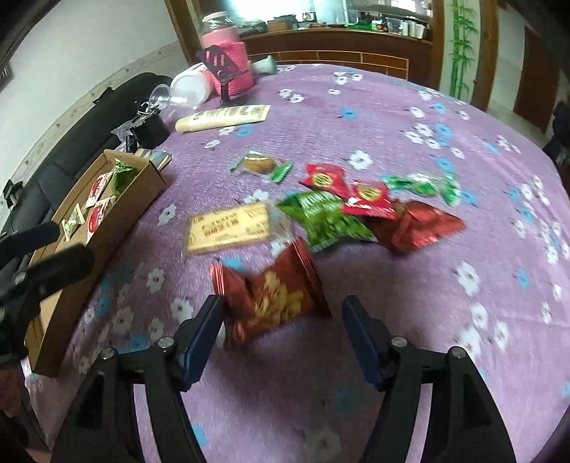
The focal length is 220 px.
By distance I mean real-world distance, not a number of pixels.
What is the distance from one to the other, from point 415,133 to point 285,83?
0.253 meters

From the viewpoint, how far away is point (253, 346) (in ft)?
0.401

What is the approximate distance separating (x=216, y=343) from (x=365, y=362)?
0.312 feet

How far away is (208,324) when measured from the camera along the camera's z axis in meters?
0.087

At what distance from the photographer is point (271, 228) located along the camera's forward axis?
0.157 metres

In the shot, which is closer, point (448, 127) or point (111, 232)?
point (111, 232)

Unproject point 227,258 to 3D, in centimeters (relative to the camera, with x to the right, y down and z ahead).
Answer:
(-4.1, 1.3, 15.9)

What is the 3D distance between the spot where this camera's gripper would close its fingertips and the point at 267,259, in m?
0.035

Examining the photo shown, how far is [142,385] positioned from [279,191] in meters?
0.197

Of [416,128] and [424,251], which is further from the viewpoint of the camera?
[416,128]

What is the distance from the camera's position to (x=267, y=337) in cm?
12.4

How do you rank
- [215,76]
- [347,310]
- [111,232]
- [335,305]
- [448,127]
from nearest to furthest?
[347,310], [335,305], [111,232], [448,127], [215,76]

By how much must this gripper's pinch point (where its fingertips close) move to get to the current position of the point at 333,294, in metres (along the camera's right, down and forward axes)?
(0.031, -0.003, 0.003)

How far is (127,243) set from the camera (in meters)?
0.187

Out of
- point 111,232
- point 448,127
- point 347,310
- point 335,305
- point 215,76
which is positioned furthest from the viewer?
point 215,76

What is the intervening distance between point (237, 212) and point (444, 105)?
35.5 centimetres

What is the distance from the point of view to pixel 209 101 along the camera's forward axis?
0.354m

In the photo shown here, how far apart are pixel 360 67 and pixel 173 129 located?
842mm

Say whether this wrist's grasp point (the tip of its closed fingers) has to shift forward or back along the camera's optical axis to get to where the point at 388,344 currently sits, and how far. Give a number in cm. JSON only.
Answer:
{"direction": "back", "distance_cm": 6.2}

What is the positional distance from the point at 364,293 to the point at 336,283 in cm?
1.9

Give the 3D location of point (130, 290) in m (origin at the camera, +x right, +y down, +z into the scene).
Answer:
(-0.133, 0.044, 0.156)

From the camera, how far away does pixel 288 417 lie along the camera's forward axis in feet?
0.312

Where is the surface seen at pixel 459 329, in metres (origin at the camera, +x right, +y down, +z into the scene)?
(0.116, 0.058, 0.100)

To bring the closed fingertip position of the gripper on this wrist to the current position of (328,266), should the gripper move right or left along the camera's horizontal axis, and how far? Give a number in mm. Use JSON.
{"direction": "right", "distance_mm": 30}

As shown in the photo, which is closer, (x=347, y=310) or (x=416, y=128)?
(x=347, y=310)

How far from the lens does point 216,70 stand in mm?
253

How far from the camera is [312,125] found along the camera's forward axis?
0.773 feet
